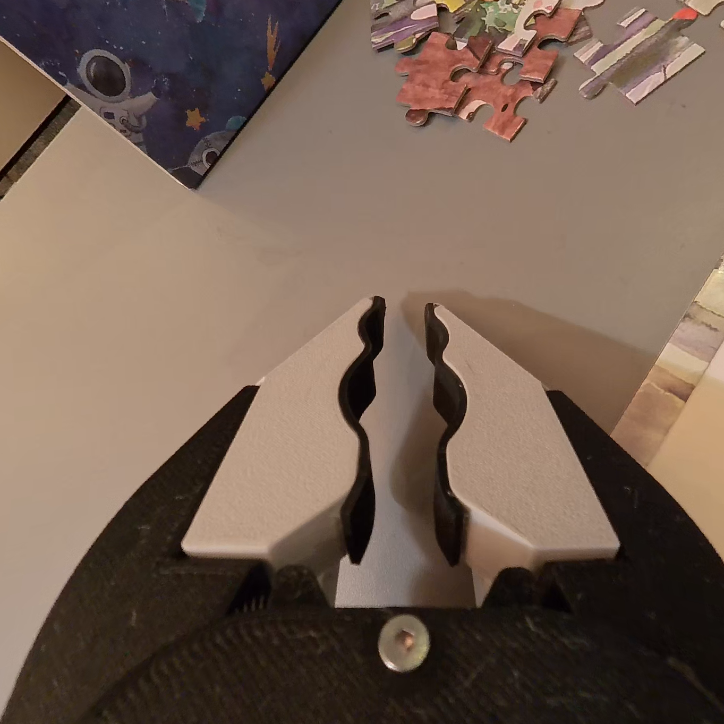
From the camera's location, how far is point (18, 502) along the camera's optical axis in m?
0.202

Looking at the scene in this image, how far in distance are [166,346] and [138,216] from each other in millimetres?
72

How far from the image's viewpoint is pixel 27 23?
147mm

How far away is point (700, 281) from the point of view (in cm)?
12.5

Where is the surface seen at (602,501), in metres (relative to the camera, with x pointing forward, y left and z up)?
(0.067, -0.041, -0.023)

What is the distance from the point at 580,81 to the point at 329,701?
0.203m

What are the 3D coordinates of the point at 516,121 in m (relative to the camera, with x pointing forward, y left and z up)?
(0.159, -0.062, 0.094)

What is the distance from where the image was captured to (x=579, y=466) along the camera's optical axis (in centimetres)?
7.4

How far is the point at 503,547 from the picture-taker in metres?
0.065

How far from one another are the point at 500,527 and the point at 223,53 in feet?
0.699

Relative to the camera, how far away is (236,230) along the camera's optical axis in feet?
0.643

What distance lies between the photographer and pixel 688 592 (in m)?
0.054

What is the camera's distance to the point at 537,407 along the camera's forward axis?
0.087 meters

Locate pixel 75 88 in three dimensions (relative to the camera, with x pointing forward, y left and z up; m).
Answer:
(0.163, 0.099, 0.097)

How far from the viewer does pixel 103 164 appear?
0.237 meters
